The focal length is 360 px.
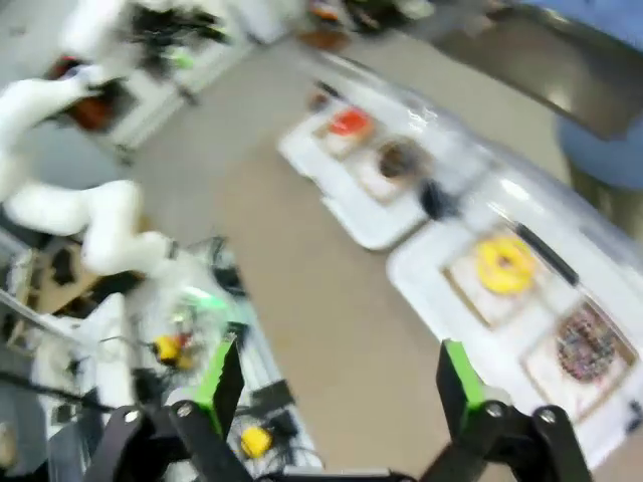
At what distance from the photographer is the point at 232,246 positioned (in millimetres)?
861

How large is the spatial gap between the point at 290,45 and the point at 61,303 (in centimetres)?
317.5

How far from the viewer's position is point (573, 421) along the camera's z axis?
38.0 cm

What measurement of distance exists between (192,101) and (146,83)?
57.6cm

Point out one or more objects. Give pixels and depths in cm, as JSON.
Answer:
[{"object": "yellow donut", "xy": [504, 263], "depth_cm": 51.5}]

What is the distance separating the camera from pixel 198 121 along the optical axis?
10.867ft

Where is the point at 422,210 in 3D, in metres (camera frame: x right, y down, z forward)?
(0.178, -0.071, 0.636)

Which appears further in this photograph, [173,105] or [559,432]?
[173,105]

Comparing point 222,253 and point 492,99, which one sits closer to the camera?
point 222,253

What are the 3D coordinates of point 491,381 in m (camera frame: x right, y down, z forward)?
(0.245, 0.190, 0.467)

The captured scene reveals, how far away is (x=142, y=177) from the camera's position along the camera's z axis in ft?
10.751

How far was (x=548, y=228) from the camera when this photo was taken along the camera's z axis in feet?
1.741

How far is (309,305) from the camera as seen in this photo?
68.1cm

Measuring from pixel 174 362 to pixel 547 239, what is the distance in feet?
3.027

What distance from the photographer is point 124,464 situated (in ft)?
0.233

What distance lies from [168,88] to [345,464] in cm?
408.0

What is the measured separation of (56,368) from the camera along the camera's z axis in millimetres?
984
